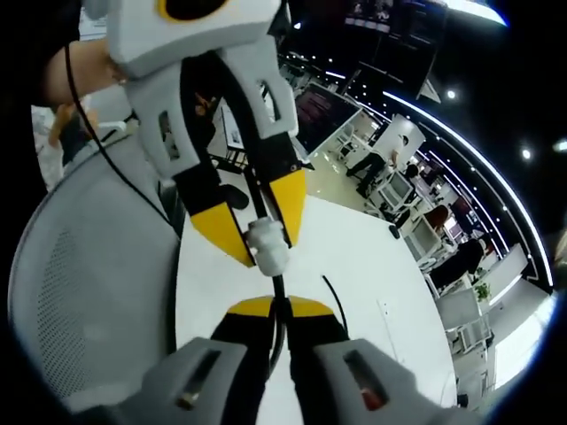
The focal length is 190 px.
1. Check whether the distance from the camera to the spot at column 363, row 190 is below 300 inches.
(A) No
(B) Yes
B
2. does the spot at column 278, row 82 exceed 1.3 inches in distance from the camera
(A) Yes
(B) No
A
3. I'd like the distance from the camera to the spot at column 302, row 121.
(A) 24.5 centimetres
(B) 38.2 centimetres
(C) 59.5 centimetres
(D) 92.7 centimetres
C
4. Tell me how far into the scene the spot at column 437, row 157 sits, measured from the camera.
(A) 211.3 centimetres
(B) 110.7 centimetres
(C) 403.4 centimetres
C
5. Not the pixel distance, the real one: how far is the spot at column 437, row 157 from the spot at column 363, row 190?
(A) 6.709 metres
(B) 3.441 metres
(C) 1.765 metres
B
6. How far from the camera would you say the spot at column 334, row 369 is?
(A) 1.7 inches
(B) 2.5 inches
A
